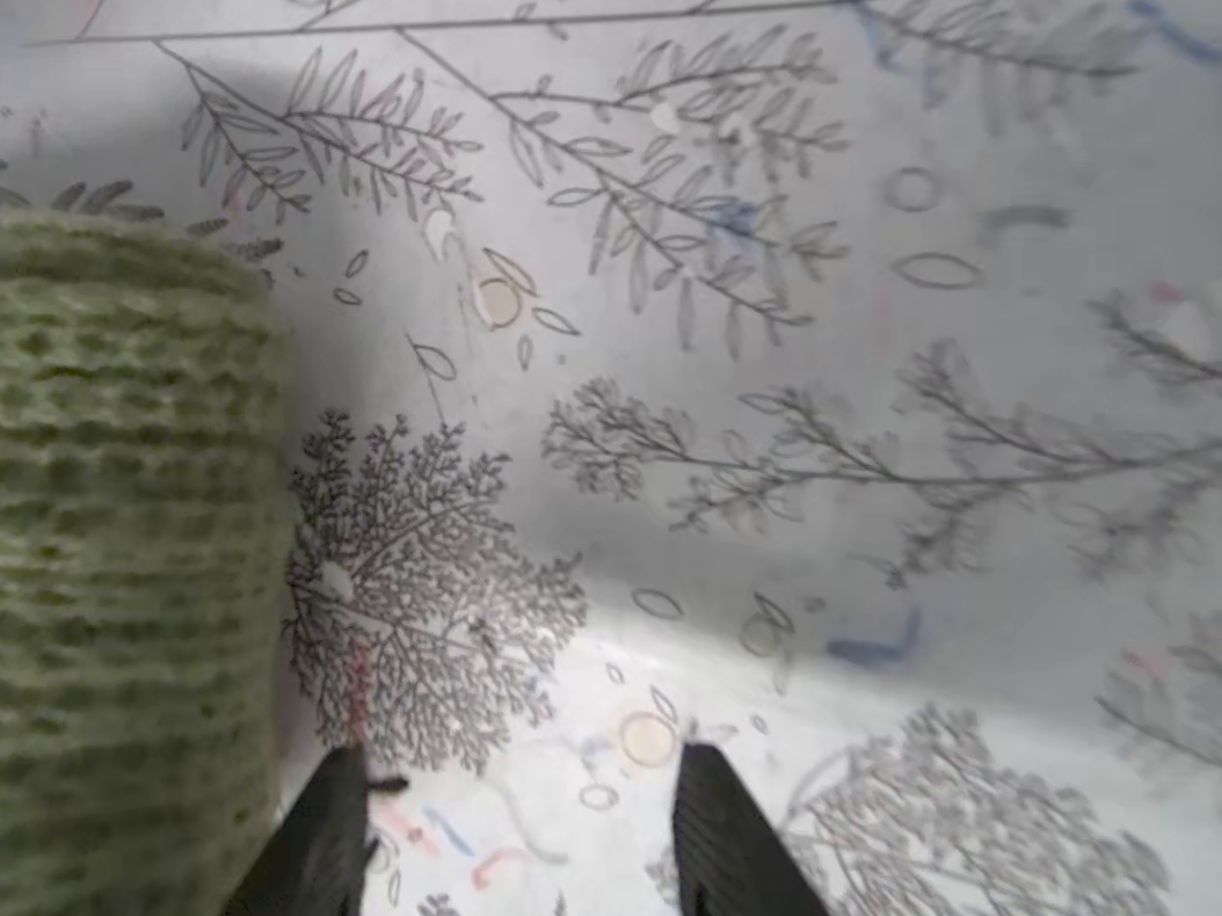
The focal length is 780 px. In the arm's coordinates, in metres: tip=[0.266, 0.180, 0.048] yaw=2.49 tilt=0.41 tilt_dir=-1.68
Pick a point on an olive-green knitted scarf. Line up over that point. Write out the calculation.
Olive-green knitted scarf: pixel (9, 787)
Spot straight below the gripper: (572, 645)
Offset right in the picture ~ -0.059 m
Offset up in the picture ~ 0.002 m
Picture right, in the arm's axes = (cos(yaw), sin(yaw)) = (cos(2.49), sin(2.49)) = (-0.795, 0.606)
Picture up, in the arm's axes = (-sin(yaw), cos(yaw)) = (-0.606, -0.795)
Move = offset right * picture right + offset up * picture up = -0.059 * (-0.795, 0.606) + 0.002 * (-0.606, -0.795) = (0.046, -0.037) m
Goal = tip + move = (0.266, 0.180) + (0.046, -0.037) = (0.312, 0.143) m
Length of the move = sqrt(0.046**2 + (-0.037)**2) = 0.059 m
Already lined up (within 0.02 m)? 0.059 >= 0.02, so no
